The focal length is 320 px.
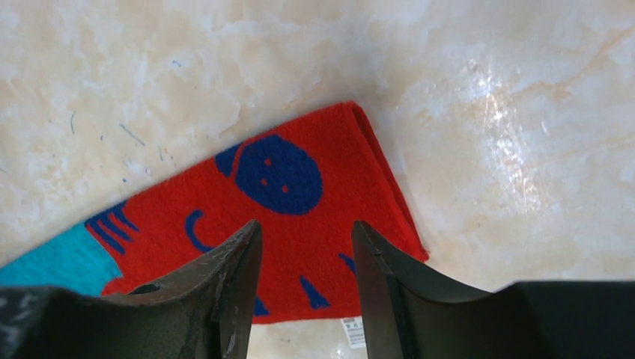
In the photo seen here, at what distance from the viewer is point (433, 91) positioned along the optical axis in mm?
172

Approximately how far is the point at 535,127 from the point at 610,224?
66mm

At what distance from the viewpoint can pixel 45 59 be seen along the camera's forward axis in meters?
0.235

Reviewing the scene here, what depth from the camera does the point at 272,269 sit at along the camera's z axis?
227 millimetres

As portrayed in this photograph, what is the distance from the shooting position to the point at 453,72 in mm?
167

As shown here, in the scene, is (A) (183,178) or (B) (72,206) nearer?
(A) (183,178)

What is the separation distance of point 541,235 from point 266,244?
167 mm

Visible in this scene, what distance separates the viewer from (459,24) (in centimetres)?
16.0

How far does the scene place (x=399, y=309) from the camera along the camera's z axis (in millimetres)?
72

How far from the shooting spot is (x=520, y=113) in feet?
0.539

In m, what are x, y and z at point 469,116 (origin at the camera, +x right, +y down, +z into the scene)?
(0.081, -0.035, 0.171)

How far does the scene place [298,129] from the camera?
0.605 feet

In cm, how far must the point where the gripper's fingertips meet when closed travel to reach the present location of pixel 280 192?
6.1

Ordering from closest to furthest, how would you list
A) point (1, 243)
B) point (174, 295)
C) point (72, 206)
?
1. point (174, 295)
2. point (72, 206)
3. point (1, 243)

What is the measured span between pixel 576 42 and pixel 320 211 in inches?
6.13

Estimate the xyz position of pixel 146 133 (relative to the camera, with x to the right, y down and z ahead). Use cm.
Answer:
(-12.2, -3.4, 23.0)

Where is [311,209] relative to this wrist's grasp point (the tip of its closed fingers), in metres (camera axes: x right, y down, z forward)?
(0.000, -0.003, 0.055)

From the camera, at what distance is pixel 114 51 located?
0.711 ft

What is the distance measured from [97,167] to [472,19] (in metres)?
0.275

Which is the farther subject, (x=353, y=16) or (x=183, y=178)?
(x=183, y=178)

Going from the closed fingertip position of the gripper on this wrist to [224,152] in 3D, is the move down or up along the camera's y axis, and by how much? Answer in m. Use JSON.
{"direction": "up", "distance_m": 0.039}

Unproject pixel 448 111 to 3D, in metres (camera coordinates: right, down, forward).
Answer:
(0.070, -0.038, 0.173)

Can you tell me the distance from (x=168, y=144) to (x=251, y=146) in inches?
2.89

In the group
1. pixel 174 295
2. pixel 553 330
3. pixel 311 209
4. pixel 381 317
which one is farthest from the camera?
pixel 311 209

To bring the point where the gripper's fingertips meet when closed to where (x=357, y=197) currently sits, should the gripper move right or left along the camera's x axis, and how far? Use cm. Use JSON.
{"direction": "right", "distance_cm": 2.8}

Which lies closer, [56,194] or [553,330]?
[553,330]

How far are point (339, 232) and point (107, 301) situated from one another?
17.0 centimetres
